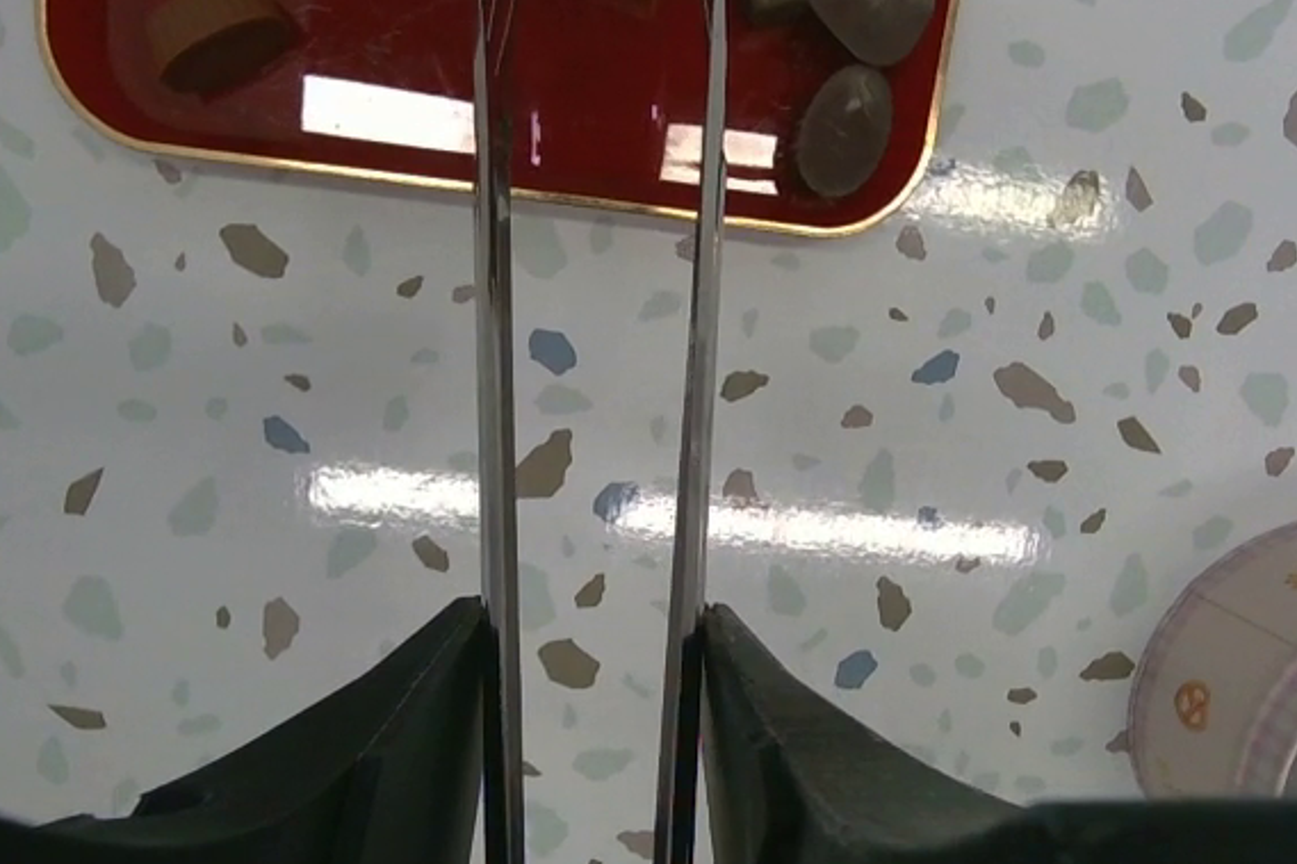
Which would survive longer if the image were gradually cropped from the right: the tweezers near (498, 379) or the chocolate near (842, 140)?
The tweezers
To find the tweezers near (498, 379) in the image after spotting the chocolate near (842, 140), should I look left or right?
Left
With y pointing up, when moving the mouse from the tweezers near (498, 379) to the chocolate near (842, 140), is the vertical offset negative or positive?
Positive
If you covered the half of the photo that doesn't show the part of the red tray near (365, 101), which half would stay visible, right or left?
Left
